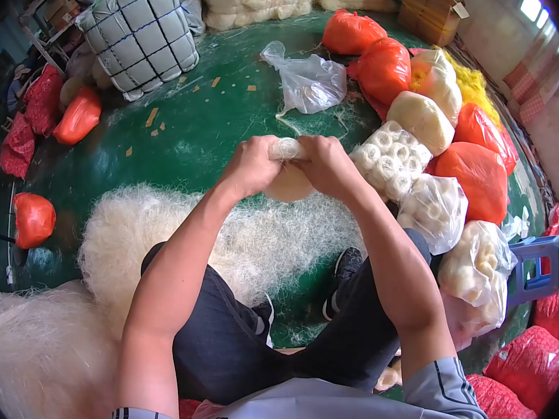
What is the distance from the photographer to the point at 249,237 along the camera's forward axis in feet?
2.69

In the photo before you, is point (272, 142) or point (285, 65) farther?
point (285, 65)

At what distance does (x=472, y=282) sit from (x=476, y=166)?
502 mm

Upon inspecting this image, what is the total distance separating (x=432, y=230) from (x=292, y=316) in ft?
2.08

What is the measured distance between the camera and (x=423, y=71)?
3.141 feet

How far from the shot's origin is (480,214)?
68.8 centimetres

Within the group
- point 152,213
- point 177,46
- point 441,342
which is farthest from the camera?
point 177,46

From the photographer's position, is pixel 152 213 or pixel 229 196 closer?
pixel 229 196

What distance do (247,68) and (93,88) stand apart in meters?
1.27

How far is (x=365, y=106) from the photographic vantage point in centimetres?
103.5

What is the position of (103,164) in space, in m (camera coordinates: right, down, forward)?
(-1.018, -0.263, 0.957)

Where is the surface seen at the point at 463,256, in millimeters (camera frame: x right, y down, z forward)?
(716, 179, 612)

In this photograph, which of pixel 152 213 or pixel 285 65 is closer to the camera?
pixel 152 213

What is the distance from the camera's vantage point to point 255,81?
3.569 feet

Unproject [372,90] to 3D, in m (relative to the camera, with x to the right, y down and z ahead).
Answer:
(0.495, -0.626, 0.966)

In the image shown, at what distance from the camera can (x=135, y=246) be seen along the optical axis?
23.75 inches

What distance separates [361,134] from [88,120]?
1.73 meters

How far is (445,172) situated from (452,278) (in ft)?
1.53

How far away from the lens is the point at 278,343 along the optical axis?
0.74 meters

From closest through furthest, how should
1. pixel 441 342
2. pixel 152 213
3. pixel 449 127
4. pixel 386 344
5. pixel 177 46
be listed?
pixel 441 342 → pixel 386 344 → pixel 152 213 → pixel 449 127 → pixel 177 46

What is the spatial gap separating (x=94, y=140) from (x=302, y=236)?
146.7cm

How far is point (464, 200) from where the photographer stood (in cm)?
64.1

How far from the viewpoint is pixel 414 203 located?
29.03 inches
